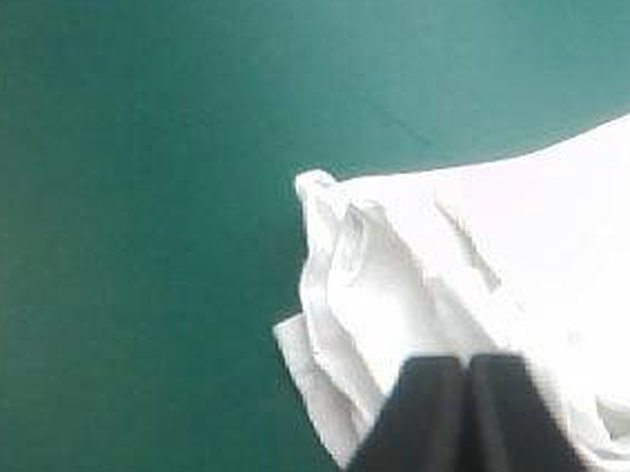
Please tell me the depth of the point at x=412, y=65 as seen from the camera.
48.6 cm
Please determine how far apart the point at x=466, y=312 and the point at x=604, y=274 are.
5.6 cm
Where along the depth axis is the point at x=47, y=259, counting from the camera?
48.8 cm
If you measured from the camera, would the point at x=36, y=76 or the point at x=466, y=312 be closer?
the point at x=466, y=312
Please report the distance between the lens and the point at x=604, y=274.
42.2 cm
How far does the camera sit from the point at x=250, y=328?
45.8 cm
